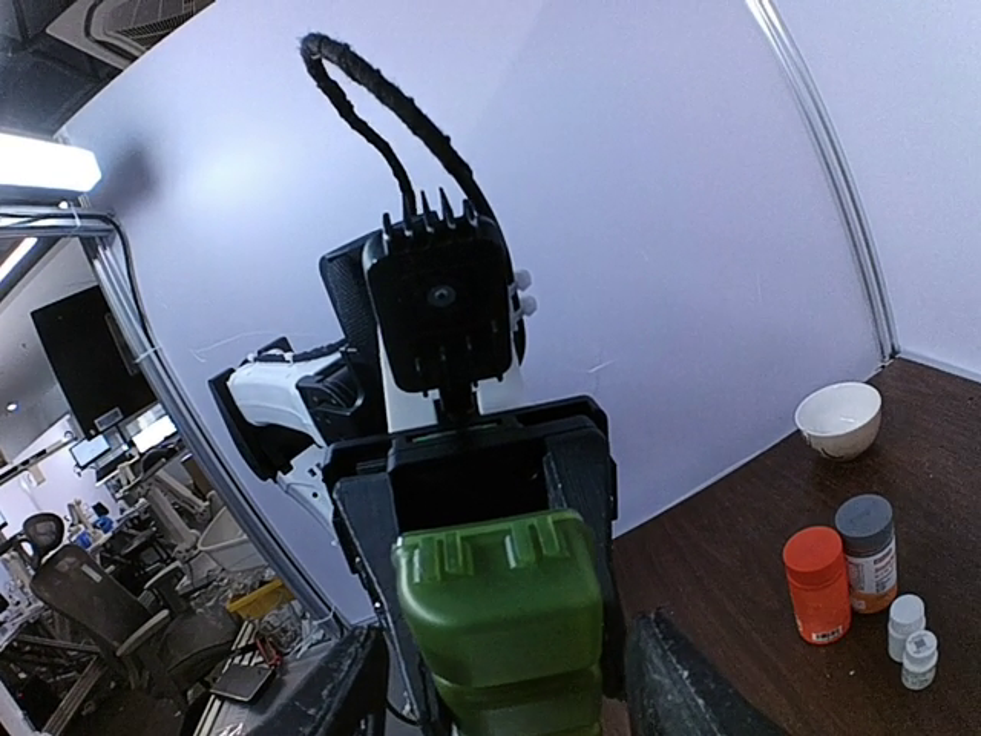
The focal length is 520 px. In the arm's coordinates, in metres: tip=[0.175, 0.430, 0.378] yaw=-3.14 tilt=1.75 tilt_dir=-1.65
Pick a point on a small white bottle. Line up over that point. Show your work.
Small white bottle: at (908, 612)
Spot straight below the gripper: (506, 643)
Offset right in the picture: about 0.199 m
Offset up in the picture: about 0.159 m
Picture right, in the arm's axes = (cos(yaw), sin(yaw)) = (cos(-3.14), sin(-3.14)) = (-1.000, -0.002)
Picture up, in the arm's axes = (-sin(yaw), cos(yaw)) = (0.002, -1.000)
Move = offset right * picture right + offset up * picture up = 0.199 * (-1.000, -0.002) + 0.159 * (0.002, -1.000) = (-0.199, -0.159) m
Goal = tip + move = (0.175, 0.430) + (-0.199, -0.159) = (-0.024, 0.271) m
Length of the move = sqrt((-0.199)^2 + (-0.159)^2) = 0.255 m
Lined up already (within 0.02 m)? 0.255 >= 0.02, so no
